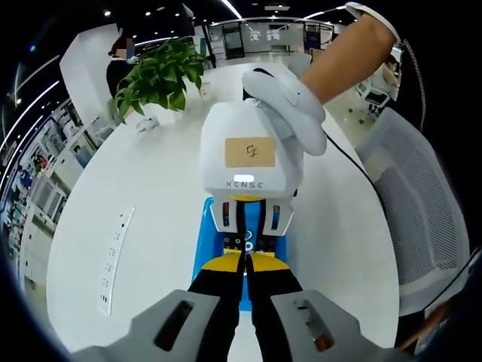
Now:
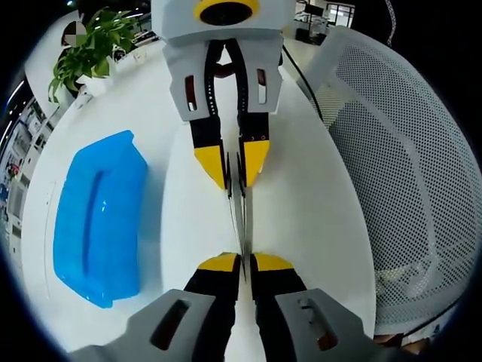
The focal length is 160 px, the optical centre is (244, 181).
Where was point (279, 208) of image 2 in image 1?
[355, 240]
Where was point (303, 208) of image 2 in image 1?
[365, 240]
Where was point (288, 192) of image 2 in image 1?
[359, 232]
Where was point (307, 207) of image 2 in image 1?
[367, 239]
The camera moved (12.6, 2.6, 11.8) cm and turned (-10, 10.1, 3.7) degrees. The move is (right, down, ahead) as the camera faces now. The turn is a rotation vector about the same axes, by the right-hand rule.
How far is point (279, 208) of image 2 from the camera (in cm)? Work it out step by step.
Same point in image 1: (355, 240)
Lens distortion: too large to triangulate
Depth by eye ~ 14.1 cm
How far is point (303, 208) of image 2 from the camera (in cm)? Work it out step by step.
Same point in image 1: (365, 240)
Lens distortion: too large to triangulate
Depth by eye ~ 14.0 cm
